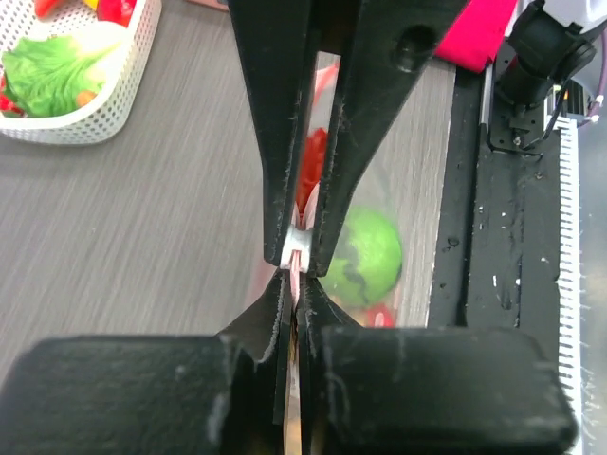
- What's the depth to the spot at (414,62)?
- ~7.9 centimetres
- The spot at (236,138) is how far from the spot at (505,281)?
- ~39.4 centimetres
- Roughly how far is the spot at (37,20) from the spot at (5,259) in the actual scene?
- ~39.9 centimetres
